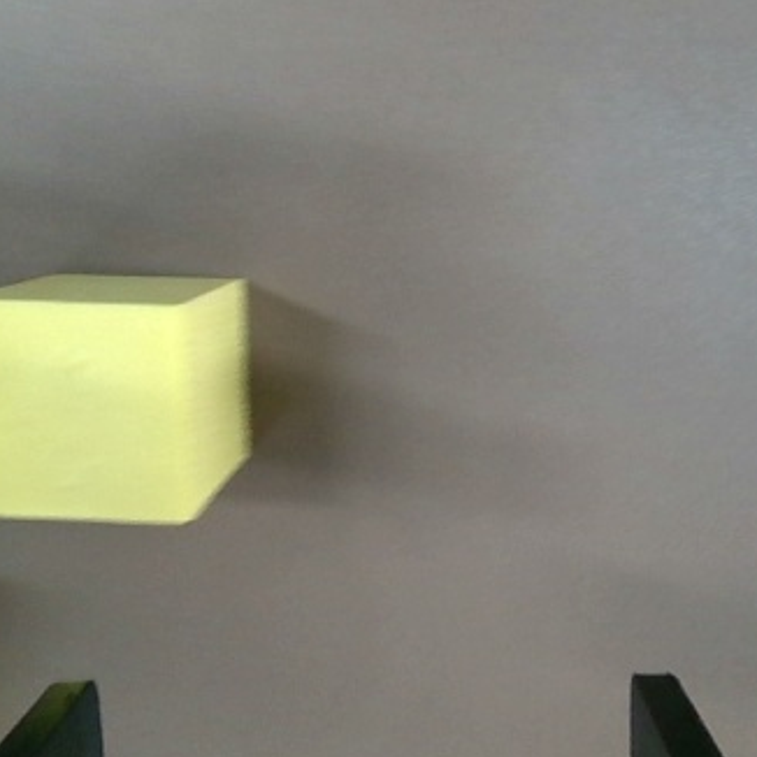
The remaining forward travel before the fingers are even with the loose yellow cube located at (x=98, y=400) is 8 centimeters.
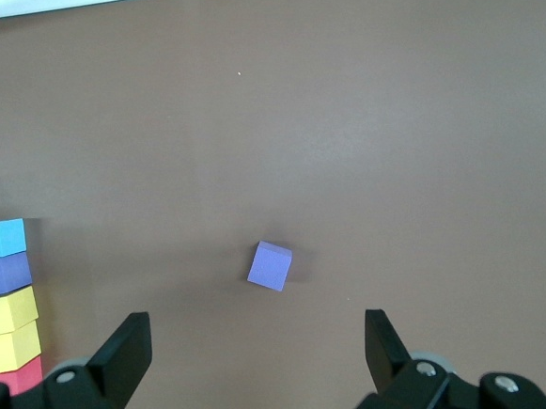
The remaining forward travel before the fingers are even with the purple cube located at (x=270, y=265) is 42 centimeters.
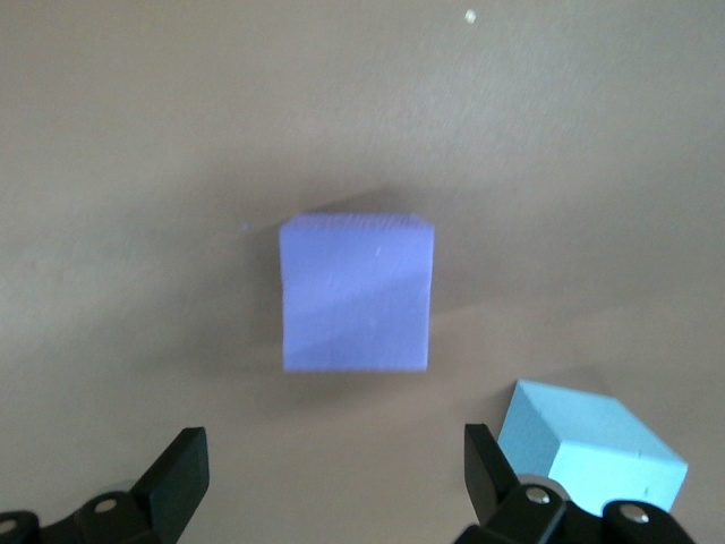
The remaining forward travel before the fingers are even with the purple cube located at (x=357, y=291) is 2 centimeters.
